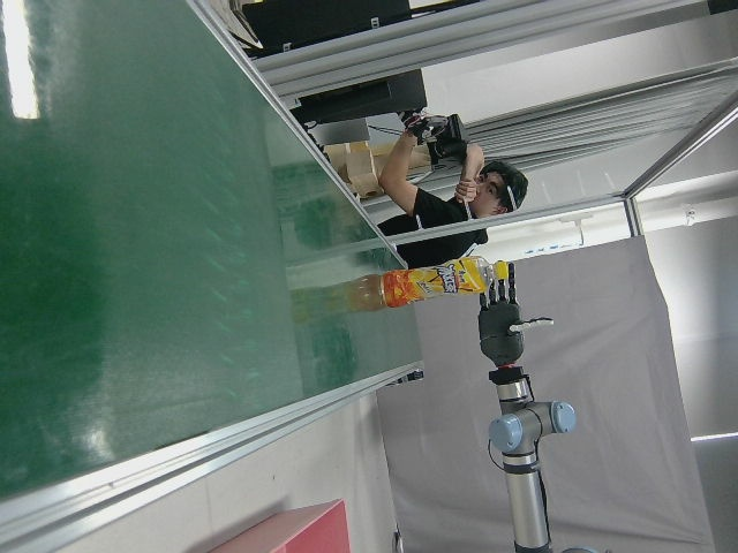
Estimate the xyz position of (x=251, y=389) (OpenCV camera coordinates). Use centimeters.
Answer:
(-7.1, 6.8, 31.6)

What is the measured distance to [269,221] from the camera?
398 millimetres

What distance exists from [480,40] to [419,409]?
4.265 feet

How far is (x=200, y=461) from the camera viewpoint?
0.246 metres

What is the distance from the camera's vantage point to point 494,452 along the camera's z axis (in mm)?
1671

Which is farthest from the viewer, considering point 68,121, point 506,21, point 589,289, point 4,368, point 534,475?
point 589,289

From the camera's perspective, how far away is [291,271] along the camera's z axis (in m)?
0.432

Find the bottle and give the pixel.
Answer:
(436,282)

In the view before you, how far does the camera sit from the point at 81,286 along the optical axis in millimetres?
186

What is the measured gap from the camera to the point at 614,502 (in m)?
1.588

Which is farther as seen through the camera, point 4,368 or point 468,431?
point 468,431

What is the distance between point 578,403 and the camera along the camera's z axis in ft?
5.373

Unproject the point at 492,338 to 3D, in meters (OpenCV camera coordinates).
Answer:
(0.317, 0.161, 1.383)

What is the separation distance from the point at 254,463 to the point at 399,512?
1101 mm

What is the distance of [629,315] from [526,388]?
1.694 ft

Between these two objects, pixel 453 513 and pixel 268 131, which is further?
pixel 453 513

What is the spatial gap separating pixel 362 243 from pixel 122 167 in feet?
2.022

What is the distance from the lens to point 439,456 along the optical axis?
67.14 inches
